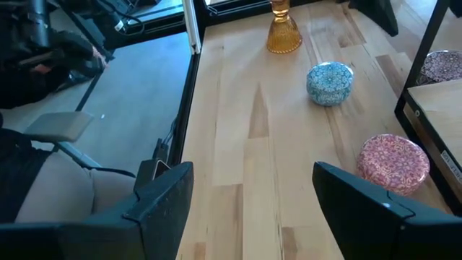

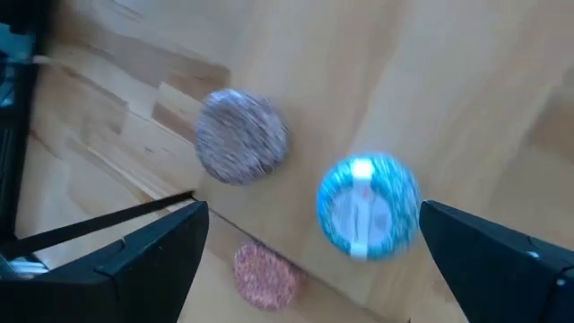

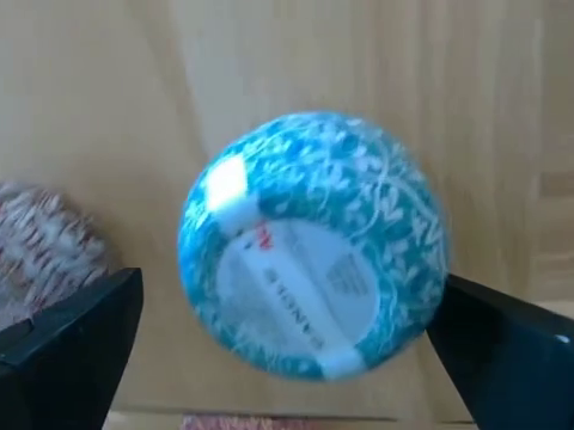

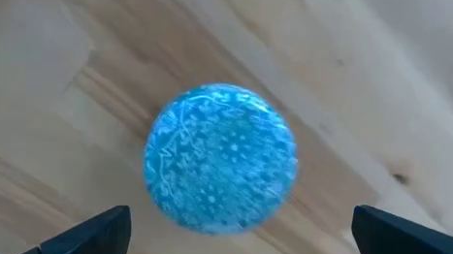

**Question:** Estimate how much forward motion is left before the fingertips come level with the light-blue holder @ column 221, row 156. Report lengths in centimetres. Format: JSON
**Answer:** {"result_cm": 2.0}

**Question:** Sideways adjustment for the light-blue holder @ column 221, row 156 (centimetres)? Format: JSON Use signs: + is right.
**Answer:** {"right_cm": -0.9}

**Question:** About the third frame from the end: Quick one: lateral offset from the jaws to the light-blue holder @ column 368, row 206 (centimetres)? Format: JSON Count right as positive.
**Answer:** {"right_cm": 2.9}

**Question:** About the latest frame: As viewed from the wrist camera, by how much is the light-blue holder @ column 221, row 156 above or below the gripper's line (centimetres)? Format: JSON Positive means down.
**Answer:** {"down_cm": -1.4}

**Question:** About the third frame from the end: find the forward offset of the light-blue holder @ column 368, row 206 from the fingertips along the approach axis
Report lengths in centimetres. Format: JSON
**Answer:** {"result_cm": 3.7}

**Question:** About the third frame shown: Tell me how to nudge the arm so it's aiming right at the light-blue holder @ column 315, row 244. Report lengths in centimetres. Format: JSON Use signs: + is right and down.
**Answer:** {"right_cm": 0.1, "down_cm": -2.6}

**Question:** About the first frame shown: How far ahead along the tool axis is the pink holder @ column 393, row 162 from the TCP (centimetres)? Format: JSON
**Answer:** {"result_cm": 11.4}

